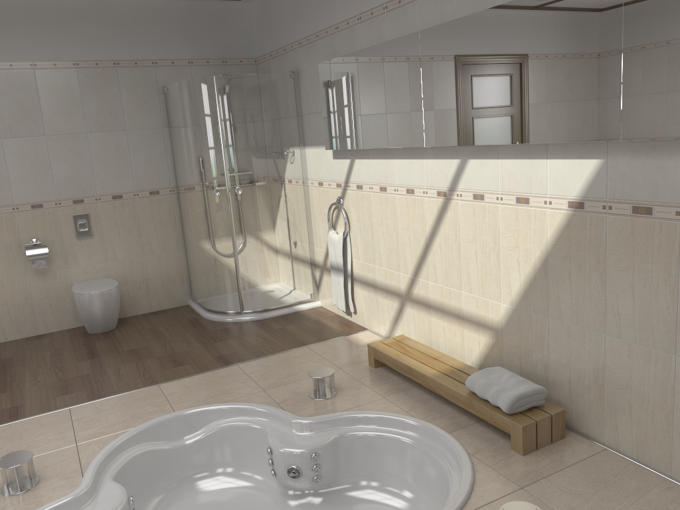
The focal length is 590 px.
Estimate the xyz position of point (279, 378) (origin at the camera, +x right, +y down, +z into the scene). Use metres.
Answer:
(-0.36, 0.74, 3.53)

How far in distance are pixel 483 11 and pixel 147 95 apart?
3.22 m

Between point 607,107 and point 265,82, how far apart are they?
290 cm

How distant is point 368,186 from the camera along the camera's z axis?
3.95 m

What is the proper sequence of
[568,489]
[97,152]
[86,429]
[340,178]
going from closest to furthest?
[568,489]
[86,429]
[340,178]
[97,152]

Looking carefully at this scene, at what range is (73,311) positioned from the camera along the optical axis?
4.89 metres

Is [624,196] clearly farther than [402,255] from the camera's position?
No

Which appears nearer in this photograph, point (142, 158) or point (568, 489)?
point (568, 489)

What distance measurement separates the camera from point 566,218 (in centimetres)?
253

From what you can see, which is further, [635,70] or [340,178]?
[340,178]

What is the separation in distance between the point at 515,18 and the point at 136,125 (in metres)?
3.45

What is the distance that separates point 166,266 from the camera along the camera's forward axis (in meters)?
5.20

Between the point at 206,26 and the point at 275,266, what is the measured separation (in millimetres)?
2178

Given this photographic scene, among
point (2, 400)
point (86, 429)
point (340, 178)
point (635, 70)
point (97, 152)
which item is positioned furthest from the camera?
point (97, 152)

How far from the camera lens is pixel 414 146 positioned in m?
3.28

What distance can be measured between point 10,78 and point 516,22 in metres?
3.80

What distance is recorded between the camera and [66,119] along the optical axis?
184 inches

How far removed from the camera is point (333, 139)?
411cm

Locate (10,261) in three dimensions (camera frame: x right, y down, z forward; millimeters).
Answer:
(-2584, 55, 4624)

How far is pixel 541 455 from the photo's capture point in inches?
98.9

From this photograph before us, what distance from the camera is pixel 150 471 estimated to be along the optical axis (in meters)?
3.00

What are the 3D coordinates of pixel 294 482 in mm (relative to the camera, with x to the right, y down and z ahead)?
(-220, 1101, 2851)

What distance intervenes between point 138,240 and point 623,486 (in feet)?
13.5
